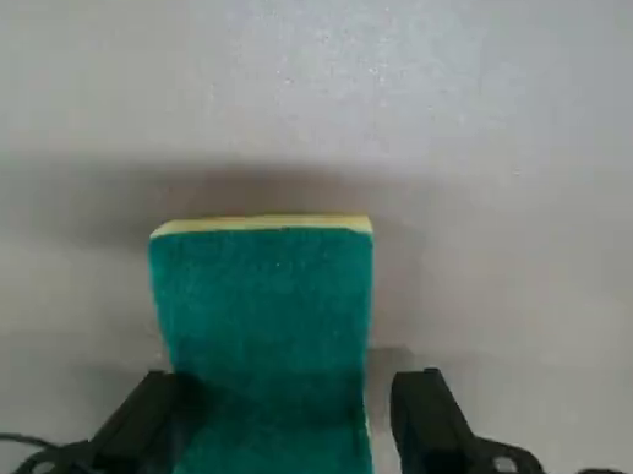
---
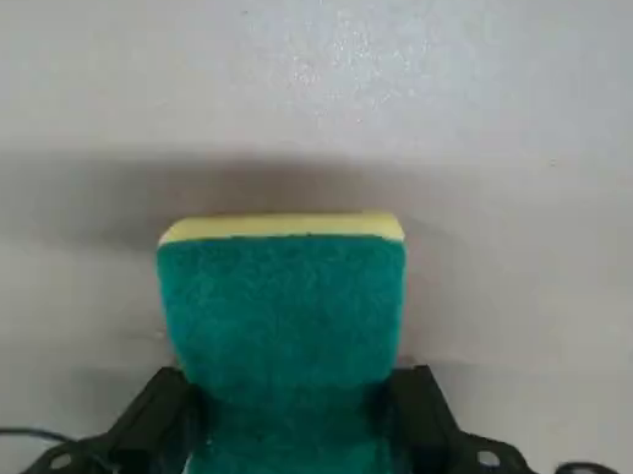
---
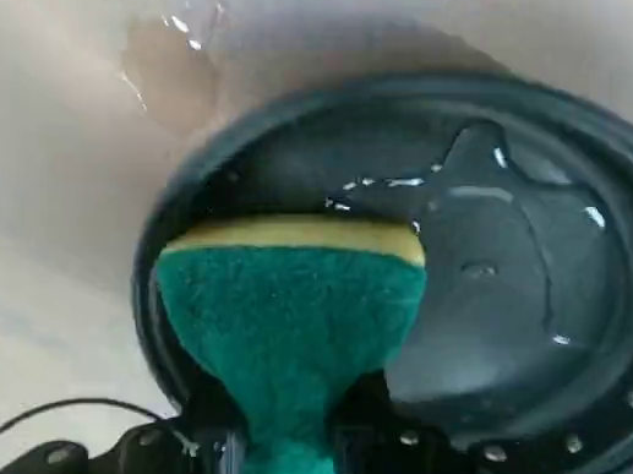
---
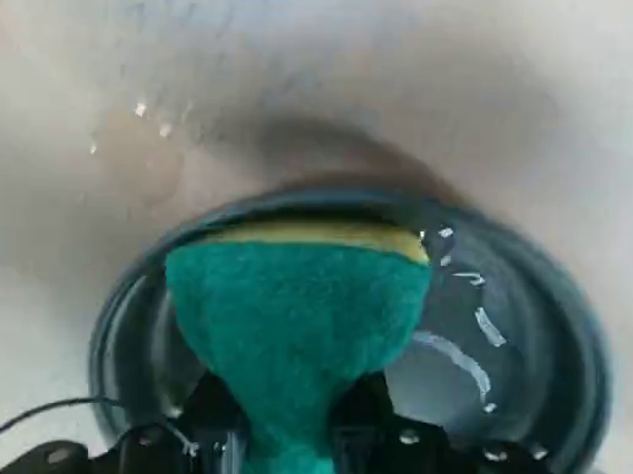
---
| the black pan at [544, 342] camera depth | 15.6 centimeters |
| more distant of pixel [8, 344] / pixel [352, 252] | pixel [8, 344] |
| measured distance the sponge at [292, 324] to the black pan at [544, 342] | 9.1 centimeters |
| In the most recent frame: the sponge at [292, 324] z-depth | 12.0 centimeters |
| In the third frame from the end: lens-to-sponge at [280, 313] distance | 12.7 centimeters |
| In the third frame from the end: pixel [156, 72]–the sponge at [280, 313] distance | 8.1 centimeters |
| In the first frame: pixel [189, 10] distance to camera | 15.0 centimeters |
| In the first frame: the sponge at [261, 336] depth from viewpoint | 14.2 centimeters |
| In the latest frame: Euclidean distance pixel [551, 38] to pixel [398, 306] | 8.0 centimeters |
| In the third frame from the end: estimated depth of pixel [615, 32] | 14.1 centimeters |
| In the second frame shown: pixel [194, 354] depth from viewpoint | 13.1 centimeters |
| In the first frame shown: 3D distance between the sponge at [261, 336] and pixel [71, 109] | 9.6 centimeters |
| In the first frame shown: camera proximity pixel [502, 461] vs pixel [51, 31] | pixel [502, 461] |
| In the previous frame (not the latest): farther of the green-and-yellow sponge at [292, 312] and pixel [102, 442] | pixel [102, 442] |
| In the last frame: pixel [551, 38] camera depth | 12.0 centimeters |
